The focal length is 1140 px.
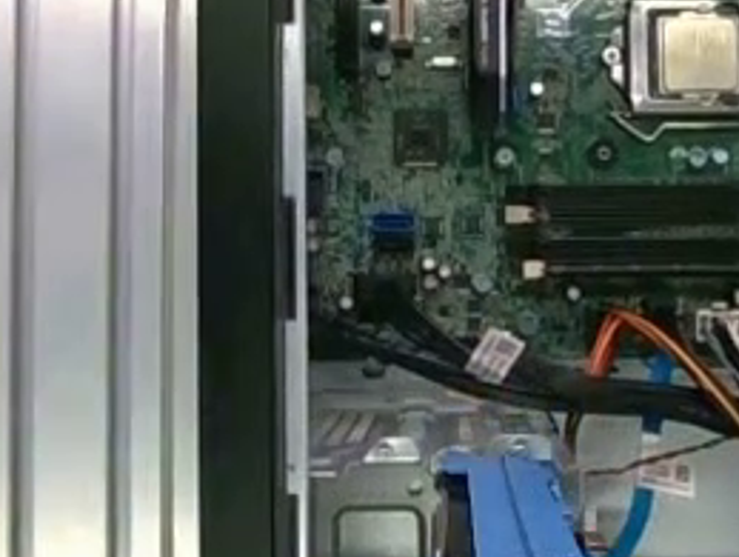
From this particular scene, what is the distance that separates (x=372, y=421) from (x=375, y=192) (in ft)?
0.302

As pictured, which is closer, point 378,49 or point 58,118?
point 378,49

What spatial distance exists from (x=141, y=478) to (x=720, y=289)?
0.796ft

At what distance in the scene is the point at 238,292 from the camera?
0.945 ft

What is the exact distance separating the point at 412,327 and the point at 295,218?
10.0 centimetres

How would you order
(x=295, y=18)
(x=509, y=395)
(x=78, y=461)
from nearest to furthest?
(x=295, y=18)
(x=509, y=395)
(x=78, y=461)

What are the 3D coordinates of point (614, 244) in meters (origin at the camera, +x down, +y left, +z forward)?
(-0.013, -0.095, 0.431)

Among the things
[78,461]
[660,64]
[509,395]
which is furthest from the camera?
[78,461]

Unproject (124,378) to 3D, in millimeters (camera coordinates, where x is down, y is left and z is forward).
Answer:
(41, 99, 471)

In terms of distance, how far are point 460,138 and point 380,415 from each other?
0.367 feet

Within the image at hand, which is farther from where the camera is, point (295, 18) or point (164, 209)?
point (164, 209)

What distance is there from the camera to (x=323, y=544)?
45.8cm

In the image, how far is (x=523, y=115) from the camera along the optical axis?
0.441 m

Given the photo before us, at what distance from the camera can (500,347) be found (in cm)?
36.8

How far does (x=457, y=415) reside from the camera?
39.4 centimetres

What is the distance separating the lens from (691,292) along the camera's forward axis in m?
0.430

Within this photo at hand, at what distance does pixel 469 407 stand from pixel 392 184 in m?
0.096

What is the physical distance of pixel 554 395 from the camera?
0.379 meters

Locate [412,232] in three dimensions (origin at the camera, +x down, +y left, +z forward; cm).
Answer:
(-1.8, -1.7, 43.6)

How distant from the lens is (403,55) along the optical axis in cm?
44.3

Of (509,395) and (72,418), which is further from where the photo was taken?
(72,418)

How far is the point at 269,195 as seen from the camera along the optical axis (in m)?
0.288

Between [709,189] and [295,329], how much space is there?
0.209 metres
